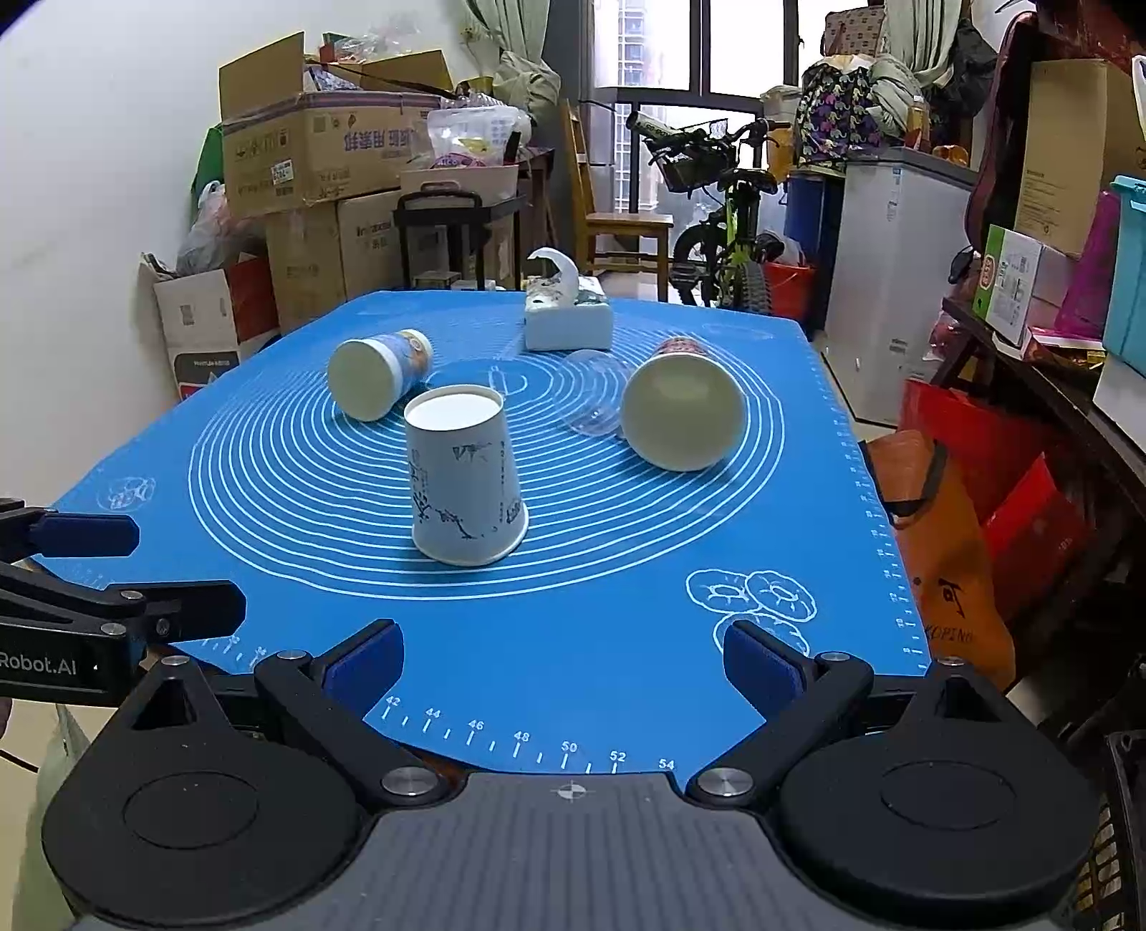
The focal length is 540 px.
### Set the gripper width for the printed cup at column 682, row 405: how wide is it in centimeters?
7.9

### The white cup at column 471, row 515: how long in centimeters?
9.3

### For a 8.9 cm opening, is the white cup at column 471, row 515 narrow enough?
yes

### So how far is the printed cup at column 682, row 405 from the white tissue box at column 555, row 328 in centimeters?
23.6

